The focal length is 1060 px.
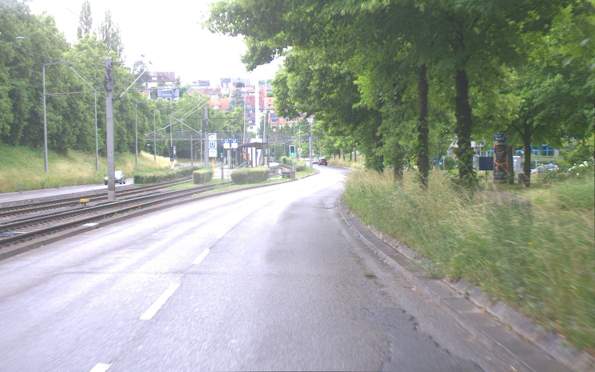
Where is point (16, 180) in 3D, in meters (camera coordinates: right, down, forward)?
(-20.78, -0.11, 78.98)

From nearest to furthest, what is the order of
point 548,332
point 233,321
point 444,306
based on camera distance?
point 548,332 → point 233,321 → point 444,306

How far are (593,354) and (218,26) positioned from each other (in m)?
12.2

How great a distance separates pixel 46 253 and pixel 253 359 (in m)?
11.4

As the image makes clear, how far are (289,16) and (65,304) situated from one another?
7883 mm

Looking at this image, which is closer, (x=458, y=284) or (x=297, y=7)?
(x=458, y=284)

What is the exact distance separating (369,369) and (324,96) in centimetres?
3447

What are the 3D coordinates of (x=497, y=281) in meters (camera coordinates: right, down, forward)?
(2.21, 1.08, 11.59)

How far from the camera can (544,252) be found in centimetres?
1131

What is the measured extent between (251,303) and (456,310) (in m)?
2.37

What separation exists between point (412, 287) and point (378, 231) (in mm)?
10915

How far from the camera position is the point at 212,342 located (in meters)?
9.53

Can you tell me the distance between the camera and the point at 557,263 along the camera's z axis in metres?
9.44

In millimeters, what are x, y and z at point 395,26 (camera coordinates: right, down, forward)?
(1747, -2691, 18509)

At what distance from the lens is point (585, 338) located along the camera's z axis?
7.98 m

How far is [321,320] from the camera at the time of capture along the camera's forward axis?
1114cm

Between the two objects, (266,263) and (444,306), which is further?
(266,263)

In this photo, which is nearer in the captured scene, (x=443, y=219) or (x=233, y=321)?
(x=233, y=321)

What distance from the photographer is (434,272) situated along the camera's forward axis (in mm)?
14889

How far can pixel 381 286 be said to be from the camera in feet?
47.9

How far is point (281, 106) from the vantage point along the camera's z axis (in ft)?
178

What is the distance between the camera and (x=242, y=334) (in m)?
10.1

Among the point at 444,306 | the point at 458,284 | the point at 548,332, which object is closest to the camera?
the point at 548,332
